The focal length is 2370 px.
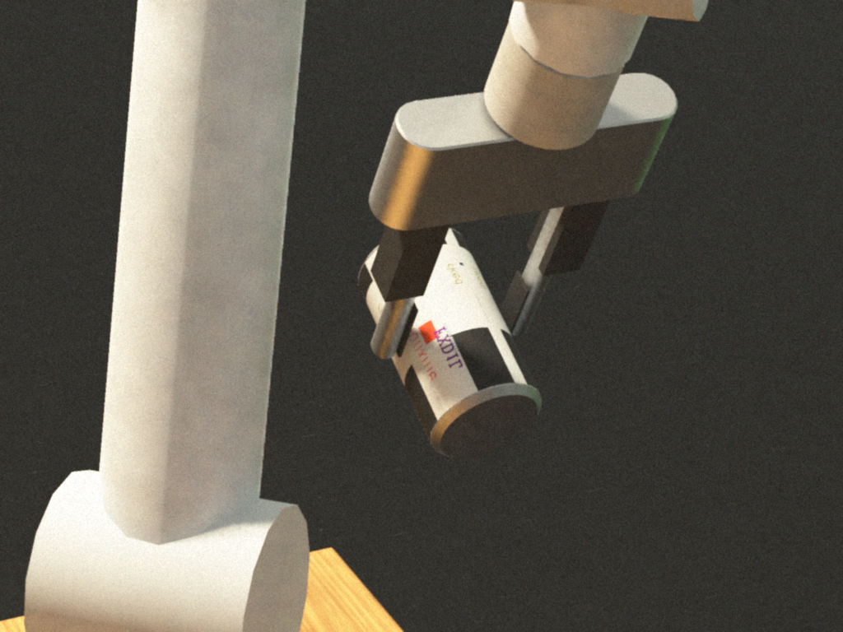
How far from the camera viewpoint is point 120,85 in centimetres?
381.2

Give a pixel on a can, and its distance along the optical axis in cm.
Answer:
(461, 359), 128.9 cm

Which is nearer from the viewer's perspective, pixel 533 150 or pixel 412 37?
pixel 533 150

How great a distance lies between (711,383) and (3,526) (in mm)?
886

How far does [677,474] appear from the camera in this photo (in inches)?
105.70

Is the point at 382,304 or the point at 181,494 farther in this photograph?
the point at 382,304

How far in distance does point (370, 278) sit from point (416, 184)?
0.565 feet

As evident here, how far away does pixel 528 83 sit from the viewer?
114.3 cm

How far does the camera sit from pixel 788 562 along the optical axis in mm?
2516

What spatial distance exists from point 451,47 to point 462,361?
2.774 metres

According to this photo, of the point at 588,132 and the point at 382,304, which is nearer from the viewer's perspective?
the point at 588,132

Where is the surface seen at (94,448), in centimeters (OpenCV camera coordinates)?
(-37.3, 15.2, 270.7)

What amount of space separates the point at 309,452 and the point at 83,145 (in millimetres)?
1023

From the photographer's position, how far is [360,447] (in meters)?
2.726

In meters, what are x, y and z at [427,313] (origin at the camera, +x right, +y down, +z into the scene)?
(0.003, -0.002, 1.308)

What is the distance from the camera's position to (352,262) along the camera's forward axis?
10.488 ft

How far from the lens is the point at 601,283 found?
124.20 inches

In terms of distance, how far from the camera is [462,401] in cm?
127.8
